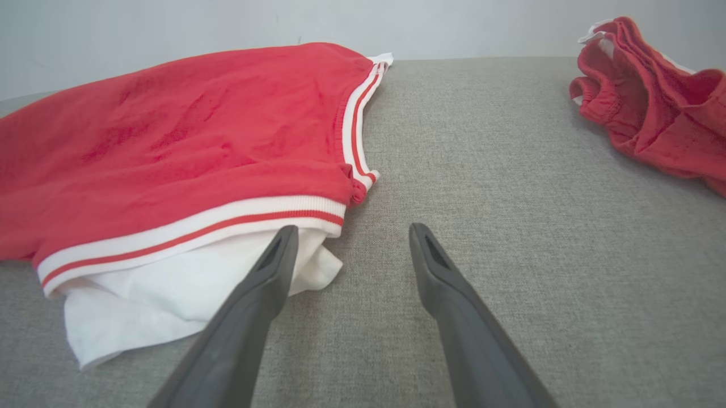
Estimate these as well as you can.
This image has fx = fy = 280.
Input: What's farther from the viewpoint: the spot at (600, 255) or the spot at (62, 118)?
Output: The spot at (62, 118)
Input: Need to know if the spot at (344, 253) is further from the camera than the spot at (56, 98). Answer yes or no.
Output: No
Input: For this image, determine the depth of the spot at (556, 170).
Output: About 17.4 cm
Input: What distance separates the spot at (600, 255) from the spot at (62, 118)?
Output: About 36.6 cm
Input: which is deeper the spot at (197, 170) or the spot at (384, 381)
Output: The spot at (197, 170)
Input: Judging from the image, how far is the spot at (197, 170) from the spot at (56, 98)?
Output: About 14.7 cm
